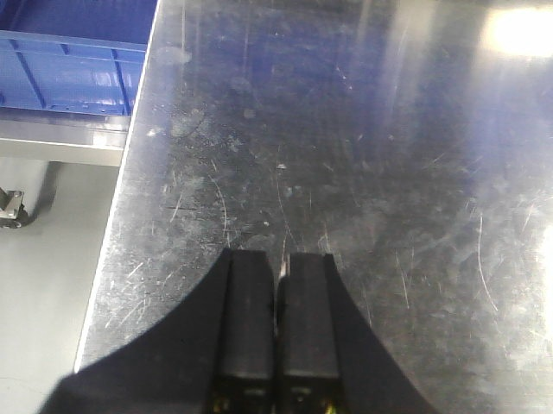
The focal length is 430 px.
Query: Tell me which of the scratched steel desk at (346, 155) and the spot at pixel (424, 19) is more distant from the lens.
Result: spot at pixel (424, 19)
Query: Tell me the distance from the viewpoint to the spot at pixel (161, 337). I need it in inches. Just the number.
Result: 3.0
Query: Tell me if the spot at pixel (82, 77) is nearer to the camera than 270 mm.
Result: No.
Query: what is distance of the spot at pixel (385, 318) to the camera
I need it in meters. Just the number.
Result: 0.233
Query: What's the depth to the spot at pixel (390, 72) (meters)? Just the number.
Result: 0.325
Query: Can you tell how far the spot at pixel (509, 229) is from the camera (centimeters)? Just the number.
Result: 26.8
